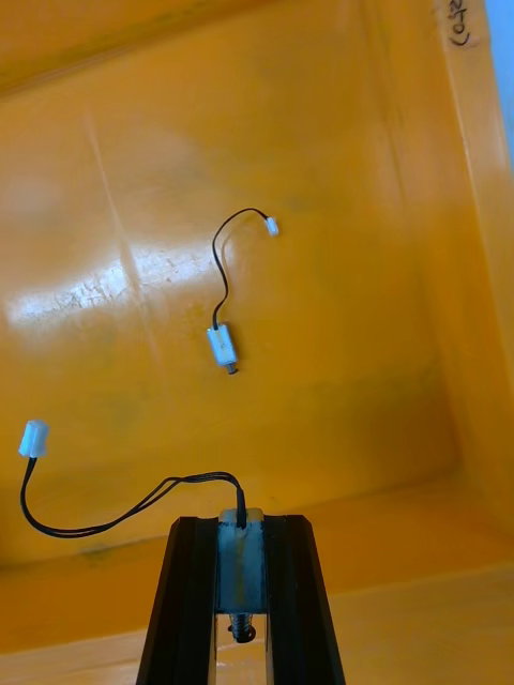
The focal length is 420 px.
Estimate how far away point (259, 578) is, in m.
0.092
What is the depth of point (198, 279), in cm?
23.1
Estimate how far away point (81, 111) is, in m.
0.223
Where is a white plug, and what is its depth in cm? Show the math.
Location: (32, 439)
Endpoints: (22, 438), (46, 440)
Size in the image = √((46 − 22)² + (440 − 438)²) = 24 px
Real size ≈ 1.5 cm
Distance from the camera = focal length × real size / size in the image = 420 × 1.5 / 24 = 26.2 cm
